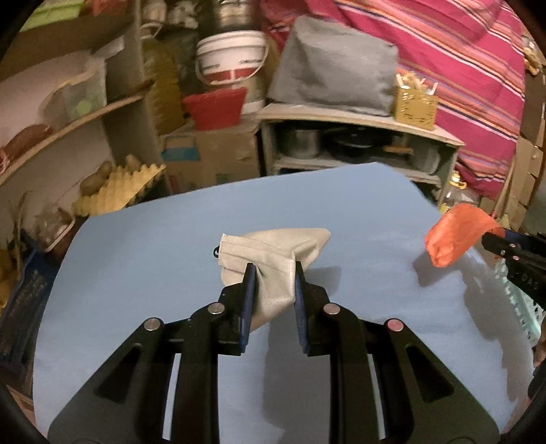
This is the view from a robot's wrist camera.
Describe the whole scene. A black gripper reaches over a large blue-grey tabletop, with a crumpled cream-coloured piece of material at its jaws. On the right, another black gripper is by a crumpled orange item. Behind the table are shelves with buckets, boxes and pots, an egg tray, and a pink striped cloth.
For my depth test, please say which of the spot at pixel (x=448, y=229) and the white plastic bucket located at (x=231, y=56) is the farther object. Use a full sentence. Of the spot at pixel (x=448, y=229) and the white plastic bucket located at (x=231, y=56), the one sitting further away is the white plastic bucket located at (x=231, y=56).
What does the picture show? Two black grippers with crumpled cream and orange items at a blue-grey table in a cluttered room.
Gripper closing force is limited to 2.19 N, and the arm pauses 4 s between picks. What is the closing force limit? 2.19 N
